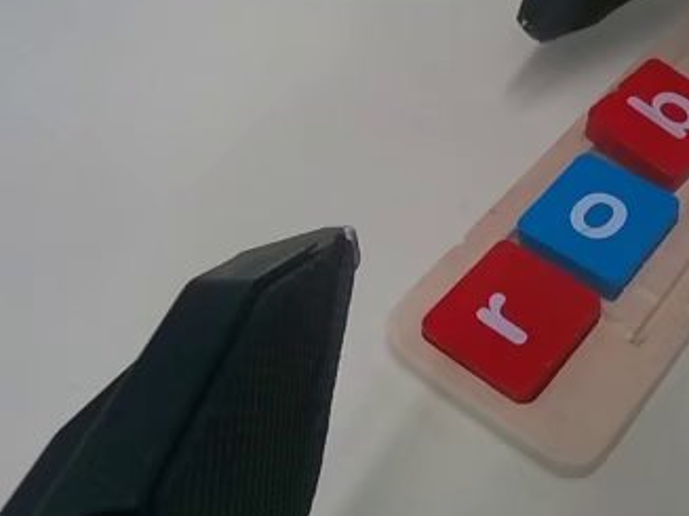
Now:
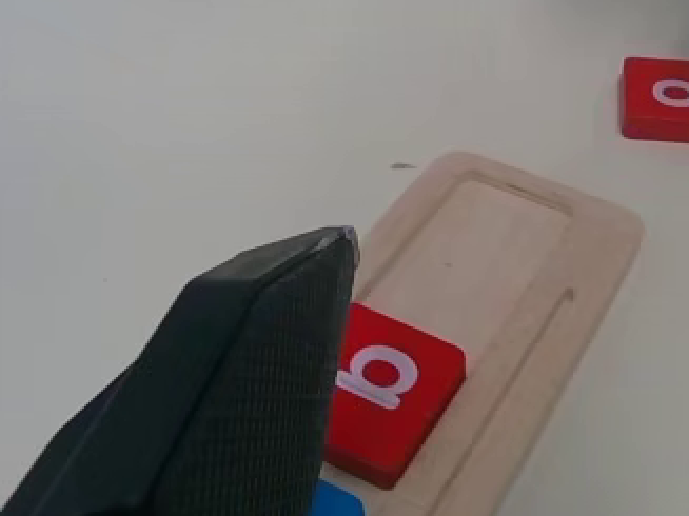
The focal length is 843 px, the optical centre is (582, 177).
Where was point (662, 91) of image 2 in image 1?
moved
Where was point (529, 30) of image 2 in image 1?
out of view
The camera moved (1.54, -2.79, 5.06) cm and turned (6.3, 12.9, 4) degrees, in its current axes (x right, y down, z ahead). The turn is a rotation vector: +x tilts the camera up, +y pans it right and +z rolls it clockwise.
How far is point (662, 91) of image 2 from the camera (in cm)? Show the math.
Match in image 1: it moved, so can't triangulate
Depth ≈ 25.5 cm
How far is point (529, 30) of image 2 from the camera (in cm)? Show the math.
Match in image 1: out of view, so can't triangulate
Depth ≈ 28.9 cm
